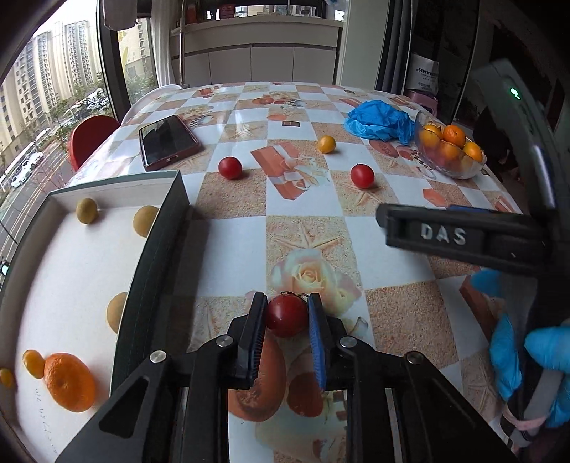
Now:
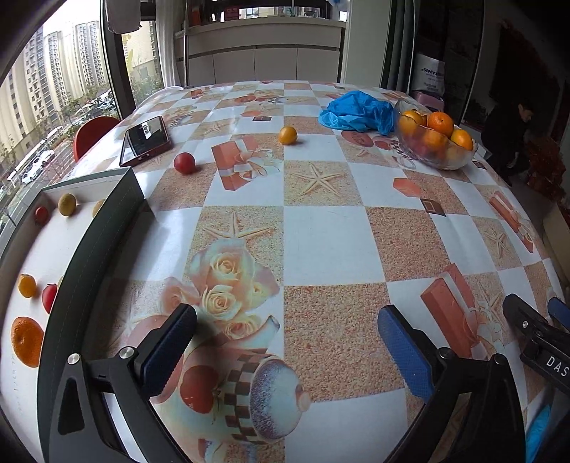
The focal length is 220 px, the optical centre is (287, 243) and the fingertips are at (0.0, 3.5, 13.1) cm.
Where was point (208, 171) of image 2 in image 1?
[258, 177]
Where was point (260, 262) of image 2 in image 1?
[339, 270]
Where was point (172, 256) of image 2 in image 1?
[248, 268]
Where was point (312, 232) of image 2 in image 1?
[374, 240]
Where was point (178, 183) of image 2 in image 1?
[226, 189]
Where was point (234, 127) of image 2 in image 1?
[266, 131]
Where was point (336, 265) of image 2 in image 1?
[399, 268]
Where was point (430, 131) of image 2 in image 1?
[448, 144]
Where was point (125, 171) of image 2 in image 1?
[173, 175]
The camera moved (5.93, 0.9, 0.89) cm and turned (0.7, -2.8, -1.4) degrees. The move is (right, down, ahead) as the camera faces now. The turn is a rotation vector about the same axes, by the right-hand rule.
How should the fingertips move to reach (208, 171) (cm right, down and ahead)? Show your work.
Same point in image 1: (258, 177)
Lens distortion: too large to triangulate
Depth ≈ 19.7 cm
Right of the camera ≈ -7.7 cm
Down from the camera ≈ -7.1 cm
From the fingertips = (right, down, depth) - fingertips = (-7.7, -7.1, 19.7) - (0.0, 3.5, 13.1) = (-7.7, -10.6, 6.6) cm
Would the fingertips close on that exact spot? no
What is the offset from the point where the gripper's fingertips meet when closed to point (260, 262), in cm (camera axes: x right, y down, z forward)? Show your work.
Same point in image 1: (339, 270)
Lens distortion: small
Corrected for the turn = (339, 270) rotated by (-0.7, 2.8, 1.4) degrees = (350, 275)
Disparity in x = 350 - 260 = 90 px
Pixels from centre = 350 - 287 = 63 px
Depth = (focal length × move right - pixels from centre × move ahead) / disparity = (220 × 5.93 - 63 × 0.89) / 90 = (1304.6 - 56.07) / 90 = 1248.53 / 90 = 13.9 cm
Right of the camera = (x - centre x) × depth / focal length = (260 - 287) × 13.9 / 220 = -1.7 cm
Down from the camera = (y - centre y) × depth / focal length = (262 - 243) × 13.9 / 220 = 1.2 cm
From the fingertips = (right, down, depth) - fingertips = (-1.7, 1.2, 13.9) - (0.0, 3.5, 13.1) = (-1.7, -2.3, 0.8) cm
Would the fingertips close on that exact spot? no
